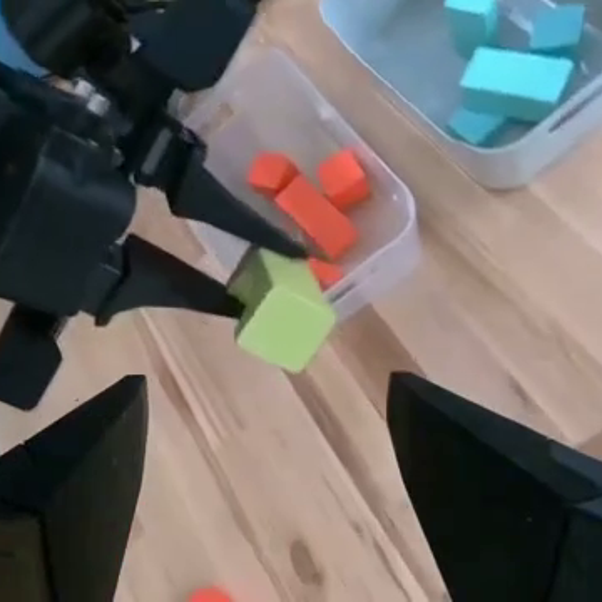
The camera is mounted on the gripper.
Prompt: am I lined up on the yellow-green block seen at [288, 318] to within 4.3 centimeters
Format: JSON
Response: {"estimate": true}

Prompt: What advance is still needed to bring the fingertips level with the cyan block seen at [515, 82] (cm)? Format: JSON
Response: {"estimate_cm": 28.5}

Prompt: depth from camera for the yellow-green block seen at [288, 318]
Answer in cm. Format: JSON
Response: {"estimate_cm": 20.7}

Prompt: Say how far the tool tip is from the red-orange rectangular block seen at [321, 219]. Answer in cm. Format: JSON
Response: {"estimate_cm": 32.2}

